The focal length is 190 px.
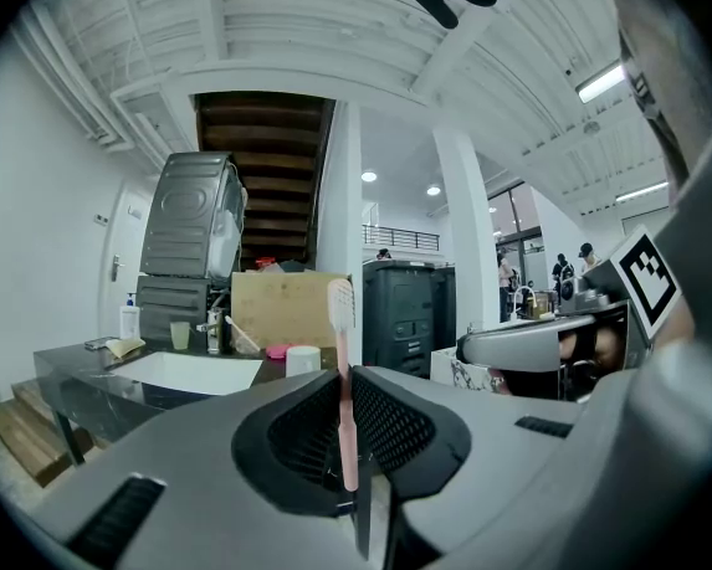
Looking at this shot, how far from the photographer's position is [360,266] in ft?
3.540

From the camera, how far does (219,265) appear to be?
3.049 feet

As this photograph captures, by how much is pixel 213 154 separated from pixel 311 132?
3.341ft

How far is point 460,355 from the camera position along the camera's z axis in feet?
0.471

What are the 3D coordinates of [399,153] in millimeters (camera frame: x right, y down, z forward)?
(678, -2005, 2446)

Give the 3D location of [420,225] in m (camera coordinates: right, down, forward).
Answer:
(1.739, -1.586, 4.732)

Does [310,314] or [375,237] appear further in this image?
[375,237]

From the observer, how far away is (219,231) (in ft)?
3.181

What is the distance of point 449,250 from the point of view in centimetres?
497.7

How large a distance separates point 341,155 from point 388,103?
2.035 ft

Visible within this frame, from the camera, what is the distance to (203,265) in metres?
0.858

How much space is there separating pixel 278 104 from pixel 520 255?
6.880 m

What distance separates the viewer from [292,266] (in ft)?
5.138

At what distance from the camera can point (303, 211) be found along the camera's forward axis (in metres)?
2.090

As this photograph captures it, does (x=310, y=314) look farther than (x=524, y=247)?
No

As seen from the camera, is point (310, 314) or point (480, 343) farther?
point (310, 314)

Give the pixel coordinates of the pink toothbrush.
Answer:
(343, 427)

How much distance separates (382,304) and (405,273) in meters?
0.277
